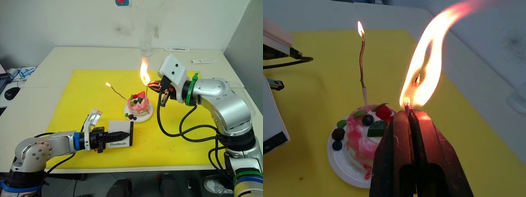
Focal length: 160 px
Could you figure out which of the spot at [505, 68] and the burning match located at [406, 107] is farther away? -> the spot at [505, 68]
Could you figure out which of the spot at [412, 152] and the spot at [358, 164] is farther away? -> the spot at [358, 164]
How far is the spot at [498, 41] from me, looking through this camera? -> about 56.4 cm
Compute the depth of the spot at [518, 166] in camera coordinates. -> about 31.7 cm
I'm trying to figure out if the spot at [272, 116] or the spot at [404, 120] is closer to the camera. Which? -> the spot at [404, 120]
